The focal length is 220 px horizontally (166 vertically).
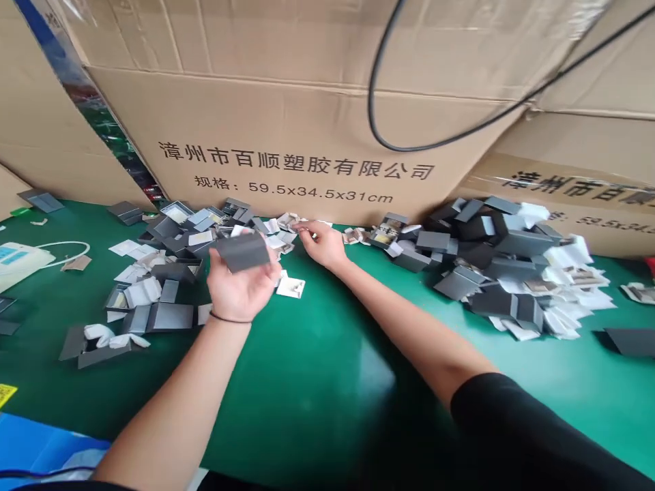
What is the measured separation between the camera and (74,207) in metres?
0.454

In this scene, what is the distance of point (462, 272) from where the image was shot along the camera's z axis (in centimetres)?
40.3

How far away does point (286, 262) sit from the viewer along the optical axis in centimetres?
41.8

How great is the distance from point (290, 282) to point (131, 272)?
276mm

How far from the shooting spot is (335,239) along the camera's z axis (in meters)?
0.366

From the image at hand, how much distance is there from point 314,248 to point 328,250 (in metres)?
0.023

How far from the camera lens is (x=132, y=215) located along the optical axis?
1.361 feet

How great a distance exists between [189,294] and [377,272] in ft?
1.144

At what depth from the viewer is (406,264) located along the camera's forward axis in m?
0.443

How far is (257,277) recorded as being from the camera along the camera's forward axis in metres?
0.284

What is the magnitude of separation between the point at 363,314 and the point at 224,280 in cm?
22.0

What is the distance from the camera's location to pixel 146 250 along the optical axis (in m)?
0.376

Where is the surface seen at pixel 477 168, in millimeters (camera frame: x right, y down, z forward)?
(247, -172, 398)

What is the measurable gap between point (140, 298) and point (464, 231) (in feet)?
1.841

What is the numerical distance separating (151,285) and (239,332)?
156mm

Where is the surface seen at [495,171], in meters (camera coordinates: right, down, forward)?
(0.275, -0.163, 0.398)

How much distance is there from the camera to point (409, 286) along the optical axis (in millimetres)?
437

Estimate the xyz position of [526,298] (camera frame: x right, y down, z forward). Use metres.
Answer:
(0.310, 0.112, 0.383)
